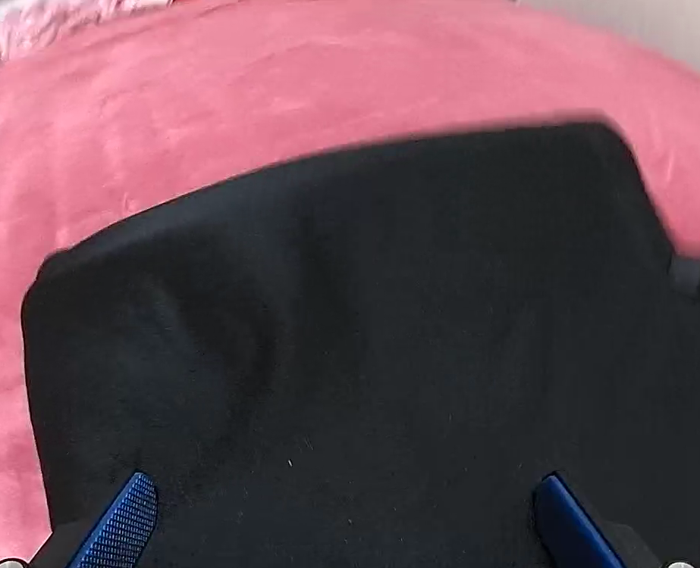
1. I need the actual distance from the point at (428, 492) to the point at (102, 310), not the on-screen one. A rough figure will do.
12 cm.
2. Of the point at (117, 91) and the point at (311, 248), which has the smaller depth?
The point at (311, 248).
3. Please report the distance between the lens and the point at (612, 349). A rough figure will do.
15 cm.
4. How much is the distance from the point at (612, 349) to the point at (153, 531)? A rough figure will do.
16 cm.
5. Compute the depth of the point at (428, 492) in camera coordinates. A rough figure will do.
11 cm.
